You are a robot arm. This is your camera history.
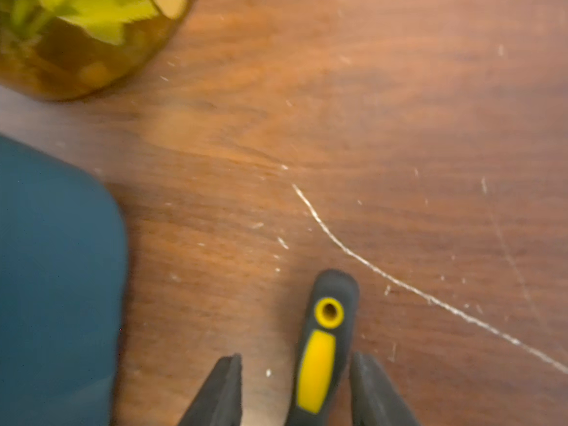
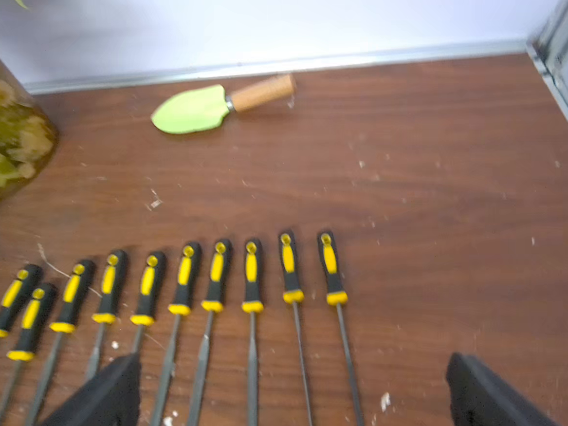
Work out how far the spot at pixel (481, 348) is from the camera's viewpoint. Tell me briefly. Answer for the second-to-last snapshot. 10.9 centimetres or so.
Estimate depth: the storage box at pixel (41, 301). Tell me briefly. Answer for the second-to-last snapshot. I'd say 9.3 centimetres.
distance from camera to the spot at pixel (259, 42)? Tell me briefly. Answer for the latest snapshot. Close to 44.6 centimetres.
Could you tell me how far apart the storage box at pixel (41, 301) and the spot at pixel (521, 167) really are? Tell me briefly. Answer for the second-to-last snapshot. About 15.7 centimetres, straight-line.
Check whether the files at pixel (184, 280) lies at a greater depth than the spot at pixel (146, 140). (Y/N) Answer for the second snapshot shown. N
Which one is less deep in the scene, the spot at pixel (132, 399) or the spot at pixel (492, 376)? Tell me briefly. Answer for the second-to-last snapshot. Going with the spot at pixel (492, 376).
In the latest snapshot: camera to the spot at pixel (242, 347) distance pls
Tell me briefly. Around 28.7 centimetres.
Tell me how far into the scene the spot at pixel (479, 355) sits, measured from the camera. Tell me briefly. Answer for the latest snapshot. Somewhere near 26.4 centimetres.
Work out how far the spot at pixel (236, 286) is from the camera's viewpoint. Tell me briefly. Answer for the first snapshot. 13.1 centimetres.
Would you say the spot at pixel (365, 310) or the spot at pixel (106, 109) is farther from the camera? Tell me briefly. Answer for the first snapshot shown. The spot at pixel (106, 109).
